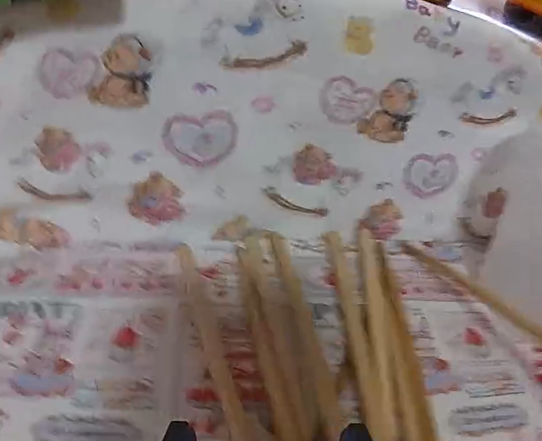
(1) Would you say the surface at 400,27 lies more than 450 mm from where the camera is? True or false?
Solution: false
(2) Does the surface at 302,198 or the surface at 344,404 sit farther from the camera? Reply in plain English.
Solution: The surface at 302,198, I'd say.
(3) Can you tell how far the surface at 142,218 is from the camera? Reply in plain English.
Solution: About 230 mm.
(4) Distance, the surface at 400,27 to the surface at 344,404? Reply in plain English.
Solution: Somewhere around 175 mm.
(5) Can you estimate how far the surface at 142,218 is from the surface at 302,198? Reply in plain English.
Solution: approx 89 mm
